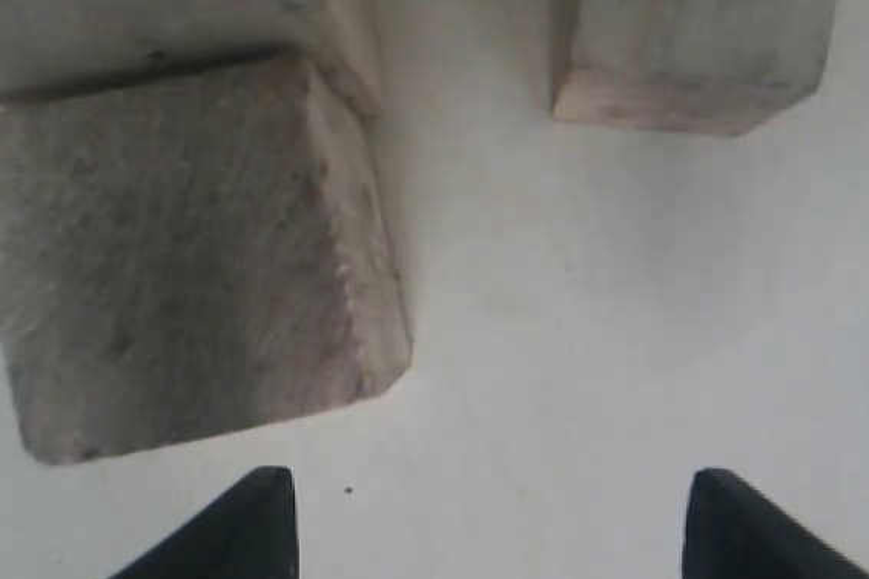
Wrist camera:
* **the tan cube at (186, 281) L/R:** Left
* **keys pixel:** No keys in view
